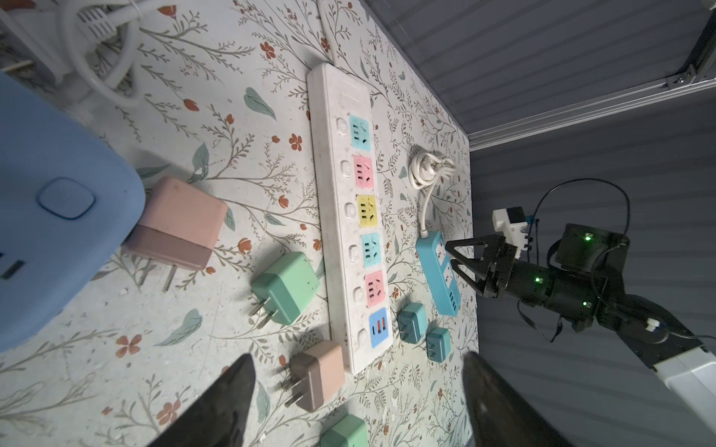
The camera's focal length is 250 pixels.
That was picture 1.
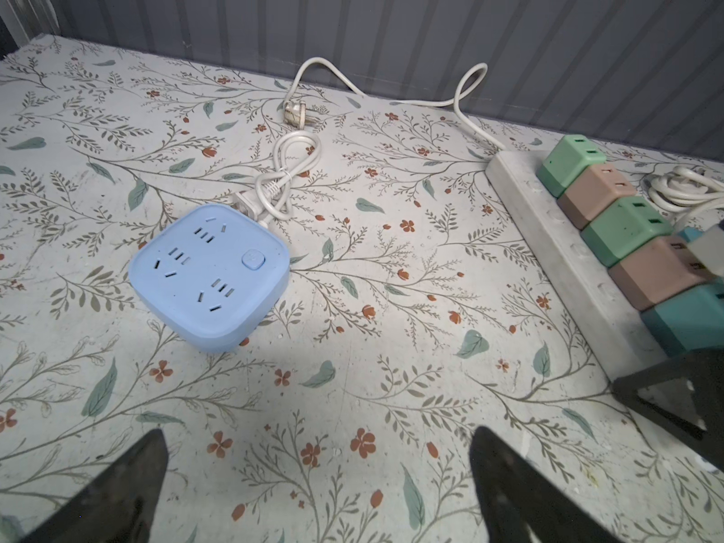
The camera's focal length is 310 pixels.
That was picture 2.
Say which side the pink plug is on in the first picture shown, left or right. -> Left
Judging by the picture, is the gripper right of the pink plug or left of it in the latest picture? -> Left
